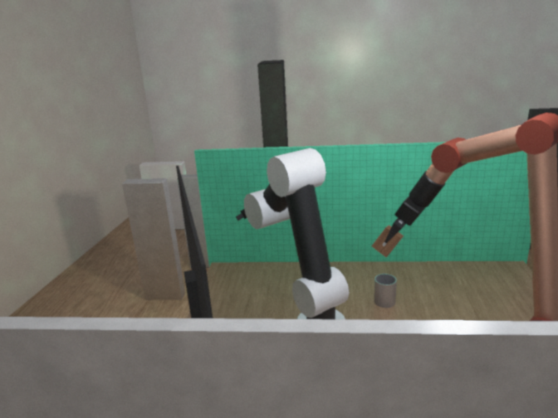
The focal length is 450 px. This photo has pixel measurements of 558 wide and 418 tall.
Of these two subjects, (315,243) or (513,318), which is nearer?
(315,243)

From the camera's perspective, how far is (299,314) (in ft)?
4.38

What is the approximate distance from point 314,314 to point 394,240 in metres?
0.29

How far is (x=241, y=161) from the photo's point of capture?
155.4 cm

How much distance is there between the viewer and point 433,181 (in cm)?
108.6

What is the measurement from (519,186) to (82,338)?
1.46m

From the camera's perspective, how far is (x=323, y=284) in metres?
1.22

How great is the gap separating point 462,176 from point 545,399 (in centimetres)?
116.3

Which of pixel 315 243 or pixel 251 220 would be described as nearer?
pixel 315 243

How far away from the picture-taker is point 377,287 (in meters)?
1.38

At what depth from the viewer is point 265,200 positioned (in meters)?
1.28

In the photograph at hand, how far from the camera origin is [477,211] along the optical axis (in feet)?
5.08

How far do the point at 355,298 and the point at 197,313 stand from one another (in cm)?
56.5

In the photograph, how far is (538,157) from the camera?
88.4 centimetres

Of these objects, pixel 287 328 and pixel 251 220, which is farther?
pixel 251 220

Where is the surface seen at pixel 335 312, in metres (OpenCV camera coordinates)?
(0.167, 0.304, 1.330)

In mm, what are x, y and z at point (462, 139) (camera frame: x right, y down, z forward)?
(431, -162, 1061)
